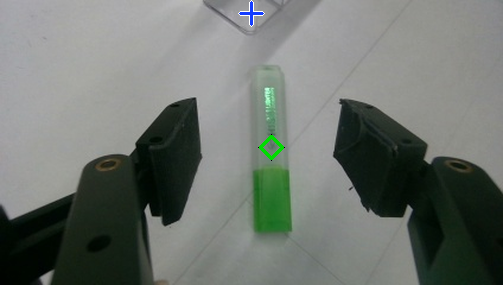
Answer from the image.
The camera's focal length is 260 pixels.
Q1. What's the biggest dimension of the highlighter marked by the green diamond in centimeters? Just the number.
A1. 12

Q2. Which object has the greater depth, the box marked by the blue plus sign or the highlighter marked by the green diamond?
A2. box

